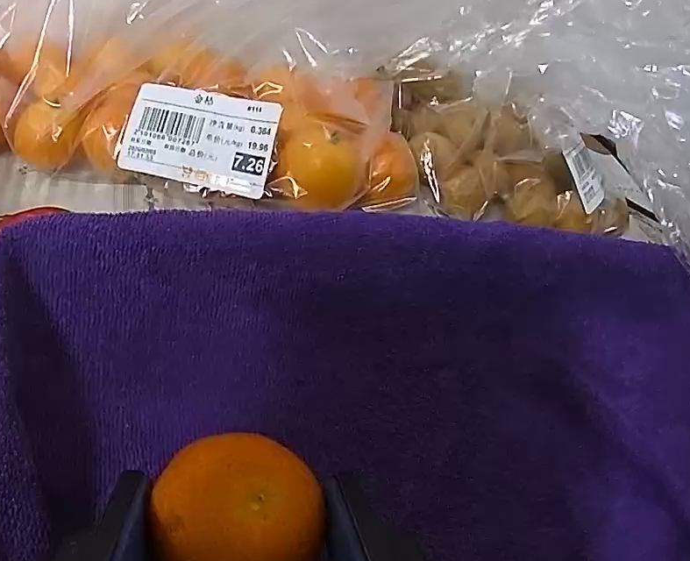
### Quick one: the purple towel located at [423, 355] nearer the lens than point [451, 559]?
no

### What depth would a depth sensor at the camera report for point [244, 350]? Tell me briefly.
Estimated at 153 mm.

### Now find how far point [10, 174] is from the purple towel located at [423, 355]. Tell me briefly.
Looks like 178 mm.

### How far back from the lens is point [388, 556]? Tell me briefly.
84 mm, roughly.

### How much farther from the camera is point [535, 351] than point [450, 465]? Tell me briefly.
Estimated 38 mm.

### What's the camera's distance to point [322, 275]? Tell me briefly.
Roughly 160 mm.

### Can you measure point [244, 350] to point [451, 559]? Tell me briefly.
It comes to 85 mm.

